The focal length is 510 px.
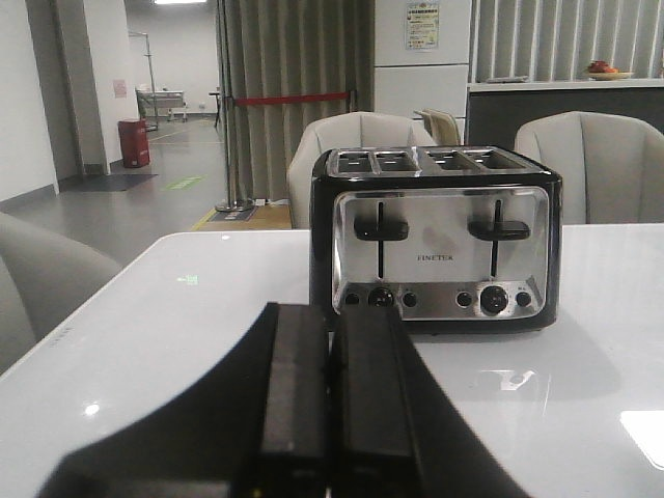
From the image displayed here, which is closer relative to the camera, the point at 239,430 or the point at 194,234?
the point at 239,430

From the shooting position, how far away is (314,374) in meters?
0.090

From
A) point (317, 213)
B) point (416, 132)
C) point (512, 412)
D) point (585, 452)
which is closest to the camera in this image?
point (585, 452)

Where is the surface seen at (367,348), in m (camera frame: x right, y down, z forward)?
(0.007, 0.023, 0.098)

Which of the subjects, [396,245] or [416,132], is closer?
[396,245]

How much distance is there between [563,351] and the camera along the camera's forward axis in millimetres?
517

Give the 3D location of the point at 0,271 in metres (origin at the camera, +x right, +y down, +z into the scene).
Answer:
(-0.433, 0.059, 0.669)

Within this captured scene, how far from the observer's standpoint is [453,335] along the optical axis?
0.552 meters

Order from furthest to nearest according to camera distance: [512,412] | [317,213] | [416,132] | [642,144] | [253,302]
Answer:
[416,132] > [642,144] > [253,302] > [317,213] > [512,412]

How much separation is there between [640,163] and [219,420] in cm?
154.7

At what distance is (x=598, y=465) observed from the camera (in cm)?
36.6

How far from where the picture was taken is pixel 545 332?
0.556m

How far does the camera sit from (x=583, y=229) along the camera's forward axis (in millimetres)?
904

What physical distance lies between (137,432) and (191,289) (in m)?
0.653

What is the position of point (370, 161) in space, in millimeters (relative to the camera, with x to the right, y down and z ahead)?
(48, -82, 646)

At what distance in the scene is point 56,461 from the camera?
38.4 cm

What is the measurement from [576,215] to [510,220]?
40.40 inches

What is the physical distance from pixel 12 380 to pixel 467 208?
472mm

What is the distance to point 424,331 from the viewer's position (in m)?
0.535

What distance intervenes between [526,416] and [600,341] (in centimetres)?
17.0

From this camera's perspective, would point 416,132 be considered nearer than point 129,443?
No

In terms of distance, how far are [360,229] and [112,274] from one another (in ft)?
1.494

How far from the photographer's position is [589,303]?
0.622 meters
